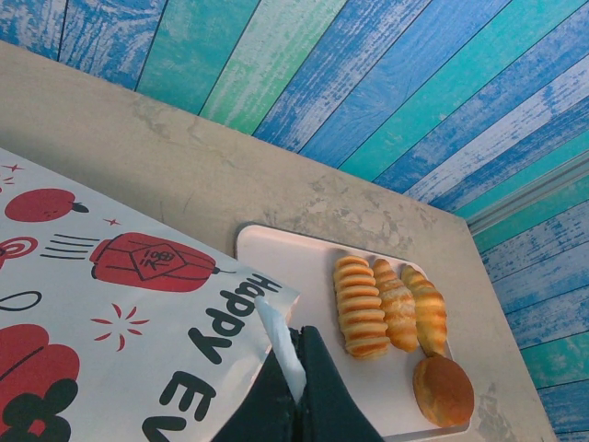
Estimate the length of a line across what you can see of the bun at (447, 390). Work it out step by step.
Real span ≈ 8.4 cm
Endpoints: (415, 396), (472, 387)
Span in the image = √((472 − 415)² + (396 − 387)²) = 58 px
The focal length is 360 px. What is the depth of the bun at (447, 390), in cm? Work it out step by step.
Distance from the camera = focal length × real span ÷ span in the image = 360 × 8.4 ÷ 58 = 52.1 cm
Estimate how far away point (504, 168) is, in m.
0.77
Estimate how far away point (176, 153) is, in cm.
47.8
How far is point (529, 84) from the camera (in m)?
0.59
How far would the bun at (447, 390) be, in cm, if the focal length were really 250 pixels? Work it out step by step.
Distance from the camera = focal length × real span ÷ span in the image = 250 × 8.4 ÷ 58 = 36.2 cm
